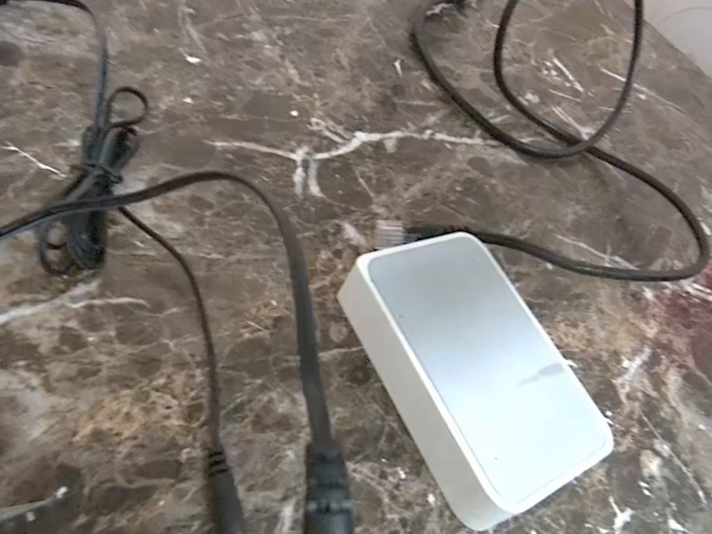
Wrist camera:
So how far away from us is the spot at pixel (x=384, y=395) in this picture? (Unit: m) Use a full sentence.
Measured from the camera, the spot at pixel (x=384, y=395) is 0.211 meters away.
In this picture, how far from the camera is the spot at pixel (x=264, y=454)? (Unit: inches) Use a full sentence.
Looking through the camera, the spot at pixel (x=264, y=454) is about 7.0 inches away.
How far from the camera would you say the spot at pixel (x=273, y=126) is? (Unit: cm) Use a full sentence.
Looking through the camera, the spot at pixel (x=273, y=126) is about 27.9 centimeters away.
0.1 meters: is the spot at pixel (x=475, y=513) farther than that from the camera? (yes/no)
yes
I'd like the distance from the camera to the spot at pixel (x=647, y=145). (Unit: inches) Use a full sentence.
From where the picture was taken, the spot at pixel (x=647, y=145) is about 17.3 inches away.
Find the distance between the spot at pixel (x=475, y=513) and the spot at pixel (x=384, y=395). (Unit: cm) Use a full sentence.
A string stretched from the spot at pixel (x=475, y=513) to the spot at pixel (x=384, y=395) would measure 5.1 centimeters.
